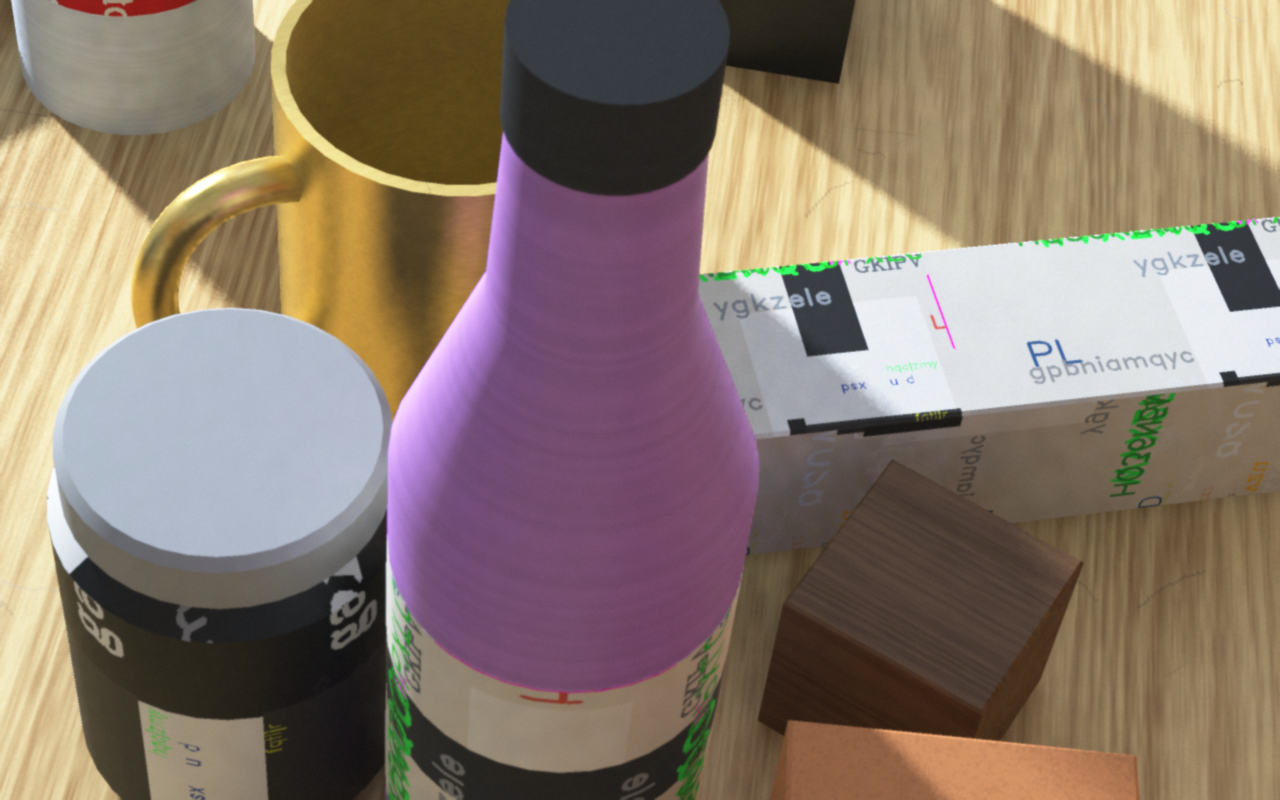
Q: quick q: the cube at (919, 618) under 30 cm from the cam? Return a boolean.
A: false
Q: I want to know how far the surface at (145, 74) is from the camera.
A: approximately 62.2 cm
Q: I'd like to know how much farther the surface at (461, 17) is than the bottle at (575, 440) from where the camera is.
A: approximately 19.3 cm
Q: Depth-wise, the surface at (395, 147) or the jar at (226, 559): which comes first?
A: the jar at (226, 559)
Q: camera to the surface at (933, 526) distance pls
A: approximately 52.1 cm
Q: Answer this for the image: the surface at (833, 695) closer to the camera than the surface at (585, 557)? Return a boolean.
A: false
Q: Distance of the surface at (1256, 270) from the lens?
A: approximately 57.7 cm
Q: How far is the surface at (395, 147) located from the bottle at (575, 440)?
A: approximately 23.4 cm
